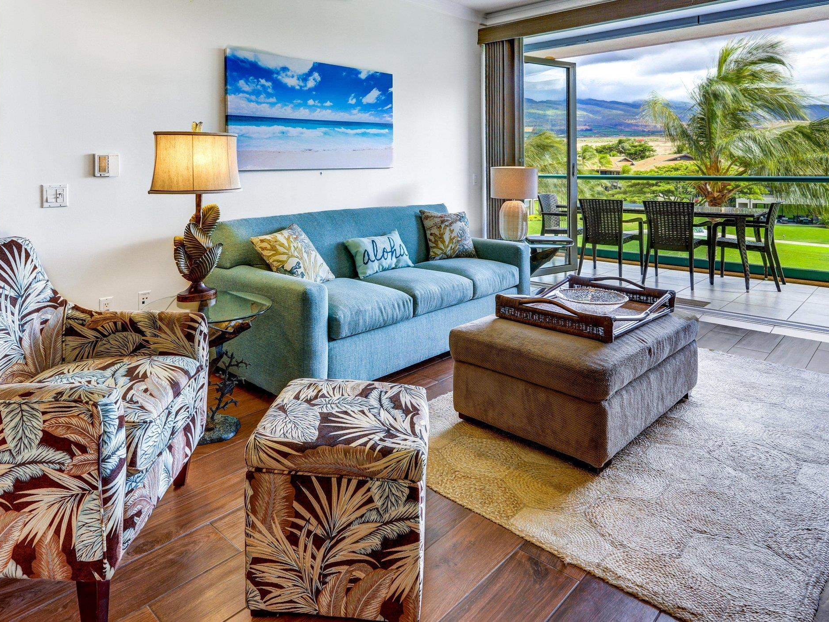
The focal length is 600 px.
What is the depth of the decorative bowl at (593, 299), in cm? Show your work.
Endpoints: (553, 292), (628, 301)
Real span ≈ 34.8 cm
Span in pixels = √((628 − 553)² + (301 − 292)²) = 76 px
Distance from the camera = focal length × real span ÷ span in pixels = 600 × 34.8 ÷ 76 = 274.7 cm
